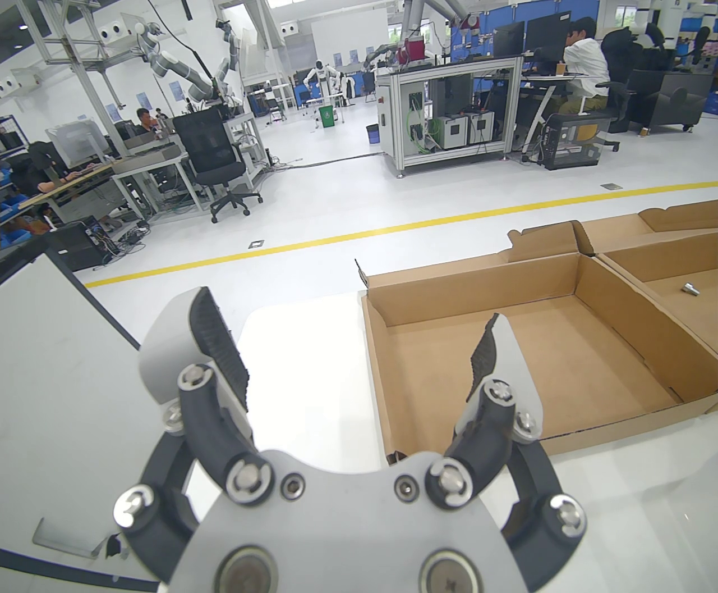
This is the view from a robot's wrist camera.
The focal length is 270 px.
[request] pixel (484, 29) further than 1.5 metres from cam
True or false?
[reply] True.
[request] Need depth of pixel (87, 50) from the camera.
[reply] 2.99 metres.
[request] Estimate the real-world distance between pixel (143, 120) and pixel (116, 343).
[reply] 4.82 metres.
